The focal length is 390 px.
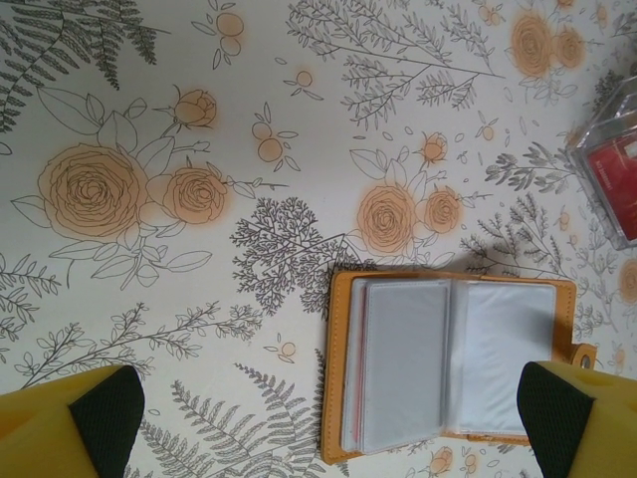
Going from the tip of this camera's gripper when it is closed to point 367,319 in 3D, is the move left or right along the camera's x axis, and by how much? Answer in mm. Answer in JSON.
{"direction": "right", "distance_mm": 23}

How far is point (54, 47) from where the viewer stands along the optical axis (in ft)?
0.508

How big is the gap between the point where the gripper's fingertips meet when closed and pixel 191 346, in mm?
109

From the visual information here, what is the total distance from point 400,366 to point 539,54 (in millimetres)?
240

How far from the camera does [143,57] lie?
0.169 metres

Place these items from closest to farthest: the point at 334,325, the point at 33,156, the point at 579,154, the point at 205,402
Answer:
the point at 33,156 → the point at 205,402 → the point at 334,325 → the point at 579,154

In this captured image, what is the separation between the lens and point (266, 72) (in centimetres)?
19.2

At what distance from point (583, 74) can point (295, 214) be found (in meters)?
0.263

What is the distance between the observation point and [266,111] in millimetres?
193

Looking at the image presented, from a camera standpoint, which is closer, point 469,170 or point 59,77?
point 59,77

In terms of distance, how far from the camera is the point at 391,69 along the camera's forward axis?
22.3 cm

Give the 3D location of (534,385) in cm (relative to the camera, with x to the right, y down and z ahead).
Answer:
(4.8, 3.3, 8.6)

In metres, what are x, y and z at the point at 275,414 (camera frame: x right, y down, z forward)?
(-0.024, 0.091, 0.200)

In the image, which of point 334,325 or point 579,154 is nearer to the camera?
point 334,325

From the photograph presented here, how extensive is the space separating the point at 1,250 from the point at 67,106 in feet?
0.207

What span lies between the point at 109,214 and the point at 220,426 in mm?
113

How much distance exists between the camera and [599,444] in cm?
6.7

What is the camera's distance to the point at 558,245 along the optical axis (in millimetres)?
291

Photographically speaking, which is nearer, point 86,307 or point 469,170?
point 86,307

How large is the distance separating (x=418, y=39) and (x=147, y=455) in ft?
0.864

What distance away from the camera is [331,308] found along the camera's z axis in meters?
0.204

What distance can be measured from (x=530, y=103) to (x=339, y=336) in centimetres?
21.4

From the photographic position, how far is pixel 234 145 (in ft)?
0.612

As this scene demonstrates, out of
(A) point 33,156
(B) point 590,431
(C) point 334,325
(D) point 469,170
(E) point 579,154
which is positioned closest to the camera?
(B) point 590,431

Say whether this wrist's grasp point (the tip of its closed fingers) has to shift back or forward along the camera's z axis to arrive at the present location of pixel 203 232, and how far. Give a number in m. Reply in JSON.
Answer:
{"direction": "forward", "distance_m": 0.088}

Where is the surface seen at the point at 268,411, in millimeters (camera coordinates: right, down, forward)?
(-28, 88, 198)

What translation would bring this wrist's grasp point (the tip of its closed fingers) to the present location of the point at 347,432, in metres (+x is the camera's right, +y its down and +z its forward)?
(0.012, 0.070, 0.114)
